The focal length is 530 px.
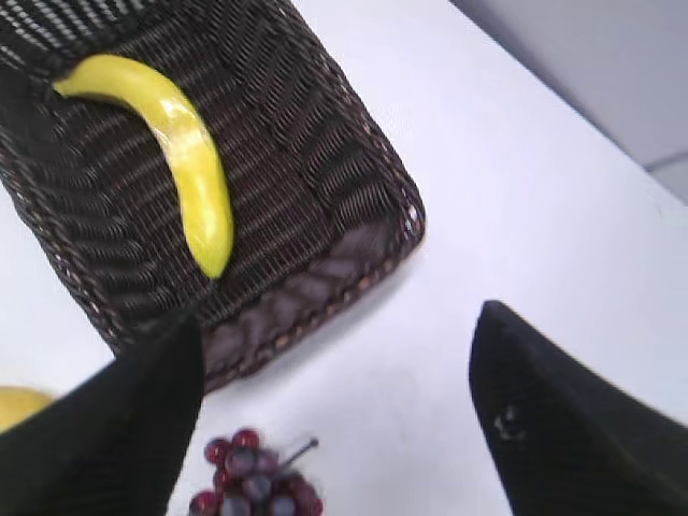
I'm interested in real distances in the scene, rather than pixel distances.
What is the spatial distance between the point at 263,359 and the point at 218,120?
0.19 m

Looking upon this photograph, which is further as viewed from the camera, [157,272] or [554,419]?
[157,272]

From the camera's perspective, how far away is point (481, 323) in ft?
0.37

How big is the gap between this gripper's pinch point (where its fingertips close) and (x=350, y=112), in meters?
0.21

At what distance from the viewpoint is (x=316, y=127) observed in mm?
332

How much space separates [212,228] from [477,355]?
0.817ft

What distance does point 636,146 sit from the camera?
39.7 cm

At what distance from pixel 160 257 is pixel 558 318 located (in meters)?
0.28

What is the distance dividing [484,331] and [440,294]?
0.26 m

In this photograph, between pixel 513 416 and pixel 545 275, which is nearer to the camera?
pixel 513 416

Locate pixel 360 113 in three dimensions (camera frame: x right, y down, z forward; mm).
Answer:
(8, -73, 308)

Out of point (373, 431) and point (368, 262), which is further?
point (373, 431)

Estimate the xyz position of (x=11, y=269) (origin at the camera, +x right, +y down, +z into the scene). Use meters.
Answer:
(-0.221, 0.020, 0.351)

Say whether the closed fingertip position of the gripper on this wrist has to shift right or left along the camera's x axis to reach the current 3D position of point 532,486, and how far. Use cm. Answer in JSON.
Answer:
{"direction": "right", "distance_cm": 3.3}

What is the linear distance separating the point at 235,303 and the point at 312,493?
0.13 m

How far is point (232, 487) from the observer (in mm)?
313

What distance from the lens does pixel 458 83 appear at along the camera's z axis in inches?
15.60

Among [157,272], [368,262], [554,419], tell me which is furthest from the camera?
[157,272]

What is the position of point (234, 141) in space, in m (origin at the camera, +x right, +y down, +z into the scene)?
(-0.079, -0.069, 0.374)

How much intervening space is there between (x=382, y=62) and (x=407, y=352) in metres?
0.21

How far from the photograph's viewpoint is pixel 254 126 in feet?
1.23

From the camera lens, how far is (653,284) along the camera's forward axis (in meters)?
0.38

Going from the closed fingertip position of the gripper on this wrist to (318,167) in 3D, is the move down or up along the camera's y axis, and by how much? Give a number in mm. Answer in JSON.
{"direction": "up", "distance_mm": 72}

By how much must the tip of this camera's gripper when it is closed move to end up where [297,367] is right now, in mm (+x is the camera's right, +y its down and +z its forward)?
(-32, 61, 232)

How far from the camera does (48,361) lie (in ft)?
1.12

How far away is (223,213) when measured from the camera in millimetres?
342

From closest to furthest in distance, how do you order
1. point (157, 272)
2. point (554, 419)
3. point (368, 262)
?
1. point (554, 419)
2. point (368, 262)
3. point (157, 272)
